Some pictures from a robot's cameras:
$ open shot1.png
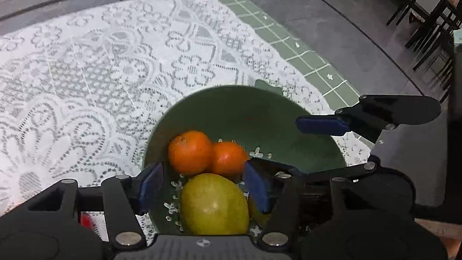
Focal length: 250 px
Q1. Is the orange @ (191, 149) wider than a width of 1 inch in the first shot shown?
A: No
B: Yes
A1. B

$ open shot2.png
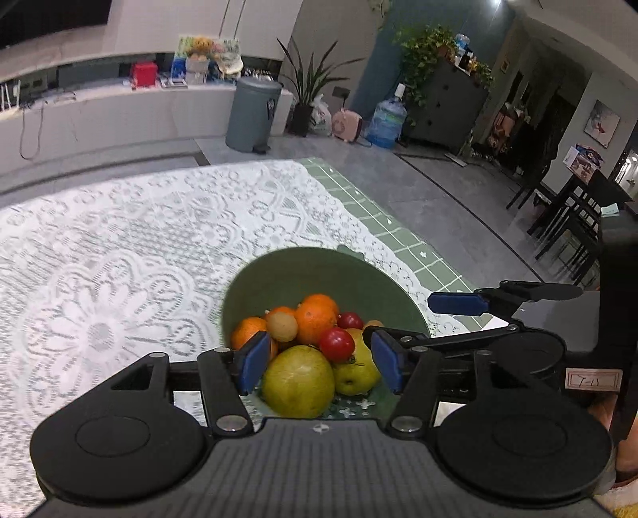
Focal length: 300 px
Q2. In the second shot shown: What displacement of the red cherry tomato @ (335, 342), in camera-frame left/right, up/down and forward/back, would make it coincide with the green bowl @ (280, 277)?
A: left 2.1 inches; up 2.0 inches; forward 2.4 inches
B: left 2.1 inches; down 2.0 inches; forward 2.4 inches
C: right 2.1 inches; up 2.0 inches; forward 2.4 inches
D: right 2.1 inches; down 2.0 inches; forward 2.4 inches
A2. A

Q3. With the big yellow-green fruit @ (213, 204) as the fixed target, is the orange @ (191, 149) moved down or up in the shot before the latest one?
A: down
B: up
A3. A

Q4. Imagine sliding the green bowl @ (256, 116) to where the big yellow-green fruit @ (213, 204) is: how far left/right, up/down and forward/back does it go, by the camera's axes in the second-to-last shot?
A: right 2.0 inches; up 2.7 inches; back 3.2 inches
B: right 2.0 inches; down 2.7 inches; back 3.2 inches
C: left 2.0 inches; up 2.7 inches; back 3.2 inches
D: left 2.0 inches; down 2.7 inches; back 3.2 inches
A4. D

